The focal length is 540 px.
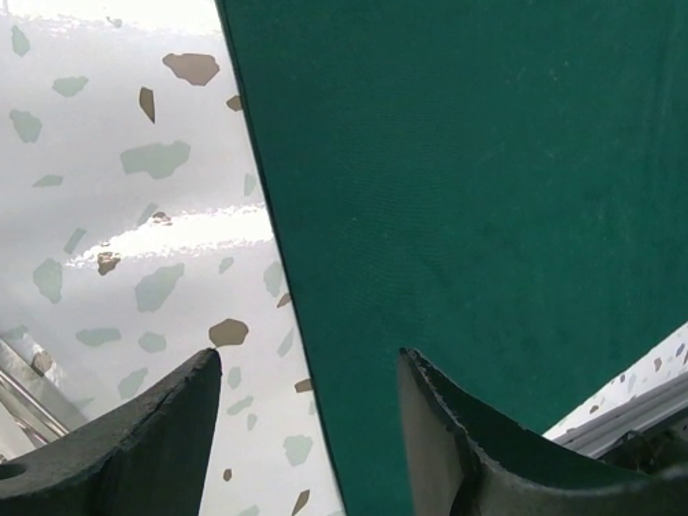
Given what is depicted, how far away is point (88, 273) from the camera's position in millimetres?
201

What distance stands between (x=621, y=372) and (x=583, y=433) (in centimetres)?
6.3

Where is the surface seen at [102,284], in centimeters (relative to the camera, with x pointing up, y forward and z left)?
(-1.0, 20.5, 9.4)

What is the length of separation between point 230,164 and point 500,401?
0.26 m

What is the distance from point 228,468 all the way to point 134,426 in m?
0.19

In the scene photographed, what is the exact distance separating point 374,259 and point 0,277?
0.535 feet

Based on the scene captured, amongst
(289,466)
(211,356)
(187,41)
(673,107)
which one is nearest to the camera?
(211,356)

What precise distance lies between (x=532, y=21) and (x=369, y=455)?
261mm

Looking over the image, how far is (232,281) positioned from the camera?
0.23 metres

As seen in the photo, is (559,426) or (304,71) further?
(559,426)

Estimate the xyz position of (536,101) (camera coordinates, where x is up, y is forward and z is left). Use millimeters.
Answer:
(89, 306, -110)

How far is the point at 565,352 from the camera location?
40.5 centimetres

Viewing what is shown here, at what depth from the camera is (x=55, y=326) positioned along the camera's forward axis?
0.655 feet

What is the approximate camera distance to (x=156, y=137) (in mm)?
200

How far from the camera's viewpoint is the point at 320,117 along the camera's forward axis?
0.767ft

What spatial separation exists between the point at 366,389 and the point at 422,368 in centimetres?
18.2

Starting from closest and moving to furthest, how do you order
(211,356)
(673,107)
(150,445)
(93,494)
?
1. (93,494)
2. (150,445)
3. (211,356)
4. (673,107)

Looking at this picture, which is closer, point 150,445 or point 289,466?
point 150,445

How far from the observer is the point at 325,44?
22.5cm

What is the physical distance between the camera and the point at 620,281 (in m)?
0.42

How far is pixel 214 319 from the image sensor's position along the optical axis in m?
0.24

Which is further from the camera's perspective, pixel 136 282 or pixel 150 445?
pixel 136 282

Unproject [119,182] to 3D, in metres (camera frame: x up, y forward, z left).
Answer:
(0.028, 0.197, 0.083)
